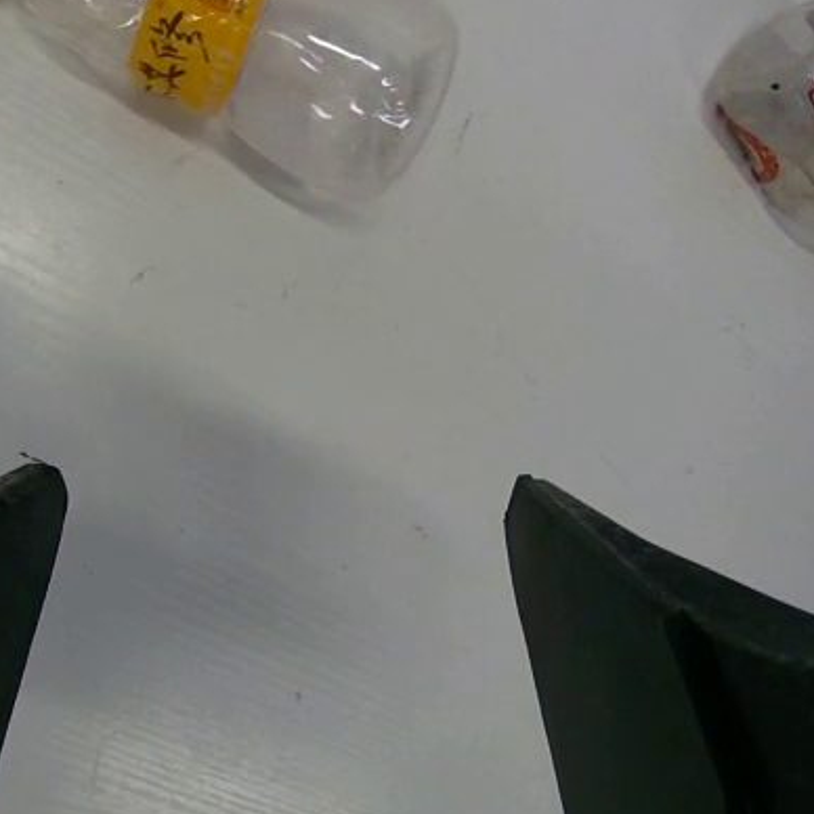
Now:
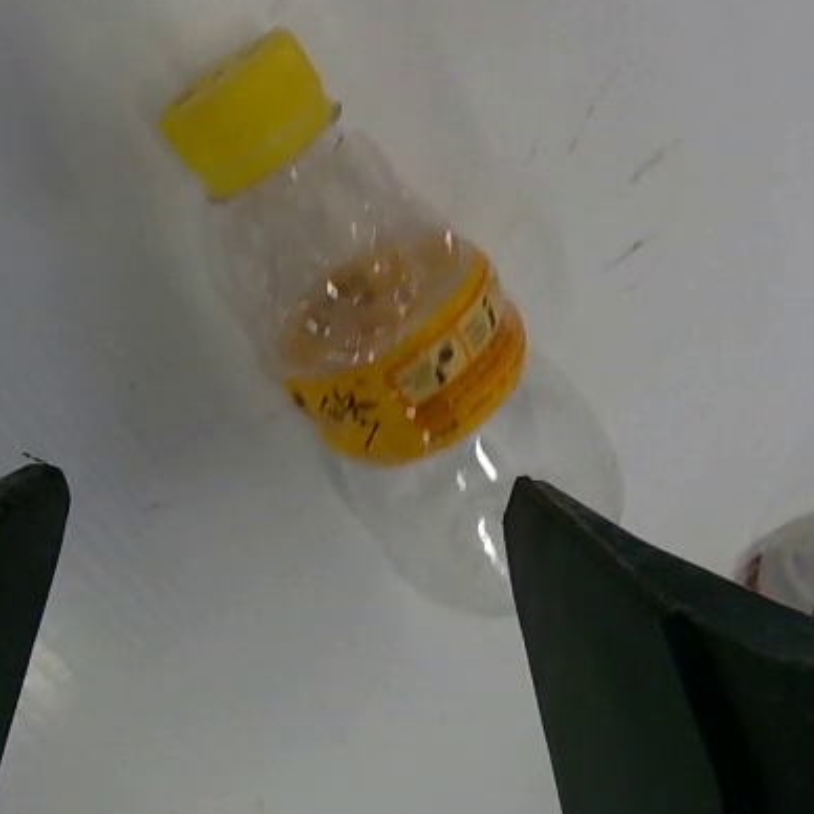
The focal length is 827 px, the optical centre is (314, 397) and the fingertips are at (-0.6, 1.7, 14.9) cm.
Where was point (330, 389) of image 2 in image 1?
[149, 30]
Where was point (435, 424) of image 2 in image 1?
out of view
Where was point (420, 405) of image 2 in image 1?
out of view
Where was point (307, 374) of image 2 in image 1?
[133, 38]
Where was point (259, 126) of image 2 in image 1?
out of view
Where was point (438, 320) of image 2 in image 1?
out of view
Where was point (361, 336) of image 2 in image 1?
out of view
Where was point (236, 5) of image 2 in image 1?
out of view
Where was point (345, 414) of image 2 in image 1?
[172, 41]
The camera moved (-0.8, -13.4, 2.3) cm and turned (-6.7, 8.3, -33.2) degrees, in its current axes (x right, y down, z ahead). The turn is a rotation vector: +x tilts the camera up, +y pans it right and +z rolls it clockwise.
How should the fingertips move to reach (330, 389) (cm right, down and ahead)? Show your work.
In image 1: (149, 30)
Lens distortion: small
With the camera's turn undone = (149, 30) rotated by (6.7, -8.3, 33.2) degrees = (293, -167)
Disparity in y = -167 - 389 = -556 px
Pixels from centre = -167 - 397 = -564 px
Depth = (focal length * move down - pixels from centre * move ahead) / disparity = (827 * (-13.4) - (-564) * 2.3) / (-556) = (-11081.8 - (-1297.2)) / (-556) = -9784.6 / (-556) = 17.6 cm
Right of the camera = (x - centre x) * depth / focal length = (330 - 314) * 17.6 / 827 = 0.3 cm
Down from the camera = (y - centre y) * depth / focal length = (389 - 397) * 17.6 / 827 = -0.2 cm
From the fingertips = (right, down, depth) - fingertips = (0.3, -0.2, 17.6) - (-0.6, 1.7, 14.9) = (0.9, -1.9, 2.7) cm
Between the fingers? no
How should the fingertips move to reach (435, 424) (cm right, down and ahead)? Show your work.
In image 1: out of view, so can't triangulate
Depth by eye ~ 17.4 cm
Right of the camera = (x - centre x) * depth / focal length = (435 - 314) * 17.4 / 827 = 2.5 cm
Down from the camera = (y - centre y) * depth / focal length = (424 - 397) * 17.4 / 827 = 0.6 cm
From the fingertips = (right, down, depth) - fingertips = (2.5, 0.6, 17.4) - (-0.6, 1.7, 14.9) = (3.1, -1.1, 2.5) cm
Between the fingers? no
